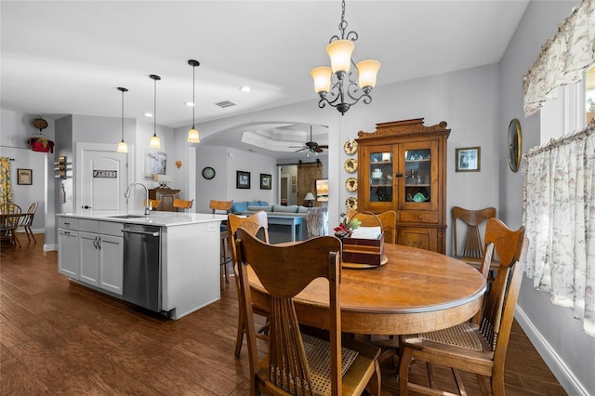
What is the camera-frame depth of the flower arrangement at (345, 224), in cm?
151.0
